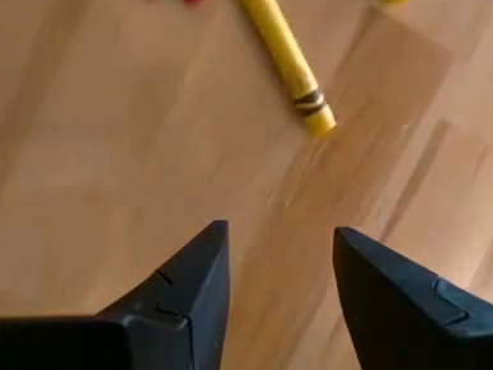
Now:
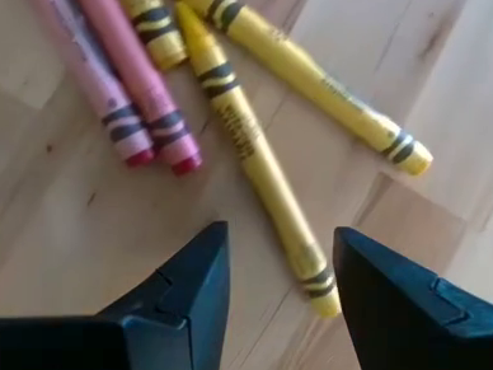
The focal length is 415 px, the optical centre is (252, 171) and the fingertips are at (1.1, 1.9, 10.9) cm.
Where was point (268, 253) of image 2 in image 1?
[266, 83]
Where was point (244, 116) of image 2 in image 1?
out of view
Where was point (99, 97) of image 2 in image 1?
out of view
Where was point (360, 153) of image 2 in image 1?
out of view
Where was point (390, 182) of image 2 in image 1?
[376, 15]
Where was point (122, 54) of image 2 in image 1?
out of view
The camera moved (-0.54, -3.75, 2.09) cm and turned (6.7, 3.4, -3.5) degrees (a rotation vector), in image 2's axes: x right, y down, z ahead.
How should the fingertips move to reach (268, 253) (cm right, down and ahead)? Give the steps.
Match in image 1: (266, 83)
Lens distortion: small
Without the rotation = (266, 83) rotated by (-6.7, -3.4, 3.5) degrees = (245, 133)
Parallax in y = 133 - 253 = -120 px
Pixels from centre = 133 - 171 = -38 px
Depth = (focal length · move down - pixels from centre · move ahead) / parallax = (415 · (-3.75) - (-38) · 2.09) / (-120) = (-1556.25 - (-79.42)) / (-120) = -1476.83 / (-120) = 12.3 cm
Right of the camera = (x - centre x) · depth / focal length = (268 - 252) · 12.3 / 415 = 0.5 cm
Down from the camera = (y - centre y) · depth / focal length = (253 - 171) · 12.3 / 415 = 2.4 cm
Offset = (right, down, depth) - fingertips = (0.5, 2.4, 12.3) - (1.1, 1.9, 10.9) = (-0.6, 0.5, 1.4) cm
Between the fingers? maybe
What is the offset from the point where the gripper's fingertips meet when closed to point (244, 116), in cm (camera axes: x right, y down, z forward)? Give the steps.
Match in image 1: out of view, so can't triangulate
Depth by eye ≈ 10.5 cm
Right of the camera = (x - centre x) · depth / focal length = (244 - 252) · 10.5 / 415 = -0.2 cm
Down from the camera = (y - centre y) · depth / focal length = (116 - 171) · 10.5 / 415 = -1.4 cm
Offset = (right, down, depth) - fingertips = (-0.2, -1.4, 10.5) - (1.1, 1.9, 10.9) = (-1.3, -3.3, -0.4) cm
Between the fingers? no
